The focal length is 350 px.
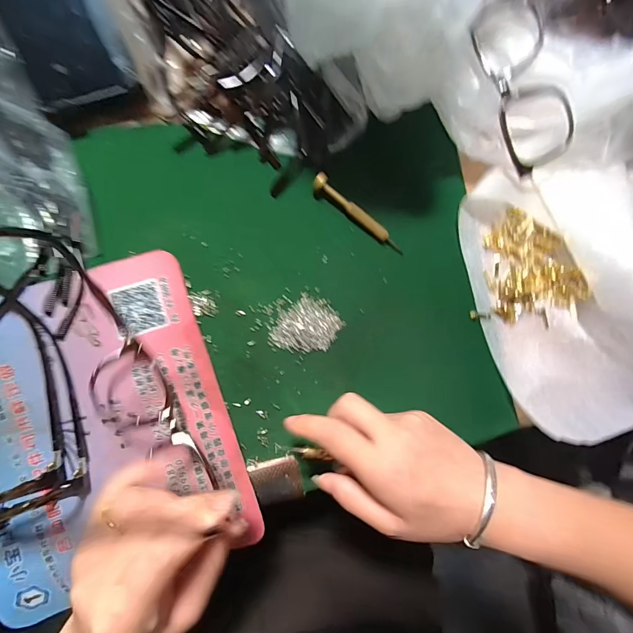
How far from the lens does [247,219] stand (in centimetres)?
29.4

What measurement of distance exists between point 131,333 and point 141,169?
0.13m

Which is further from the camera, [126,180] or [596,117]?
[596,117]

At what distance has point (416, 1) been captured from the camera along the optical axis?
0.20m

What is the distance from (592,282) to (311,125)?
0.26m

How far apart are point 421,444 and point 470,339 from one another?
0.14m

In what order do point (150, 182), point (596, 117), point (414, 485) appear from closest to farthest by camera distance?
point (414, 485) → point (150, 182) → point (596, 117)

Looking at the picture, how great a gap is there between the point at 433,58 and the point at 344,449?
0.788ft

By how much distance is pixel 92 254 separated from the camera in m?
0.27

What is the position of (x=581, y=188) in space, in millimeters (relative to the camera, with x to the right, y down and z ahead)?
(222, -106, 324)

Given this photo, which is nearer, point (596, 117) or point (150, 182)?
point (150, 182)

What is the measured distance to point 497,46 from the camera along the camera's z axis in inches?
12.39

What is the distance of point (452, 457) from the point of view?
214 mm

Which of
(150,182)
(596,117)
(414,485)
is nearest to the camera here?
(414,485)

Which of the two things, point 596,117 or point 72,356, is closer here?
point 72,356

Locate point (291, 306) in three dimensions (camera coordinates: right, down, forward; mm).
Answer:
(-22, -7, 292)

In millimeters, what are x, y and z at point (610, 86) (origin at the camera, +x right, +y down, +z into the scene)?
(225, -176, 302)

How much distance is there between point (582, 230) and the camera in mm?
312

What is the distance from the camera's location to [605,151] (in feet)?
1.06

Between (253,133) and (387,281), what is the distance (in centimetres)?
16.5

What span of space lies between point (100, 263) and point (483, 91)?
1.095ft

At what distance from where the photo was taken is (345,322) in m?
0.30

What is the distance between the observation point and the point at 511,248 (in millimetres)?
337
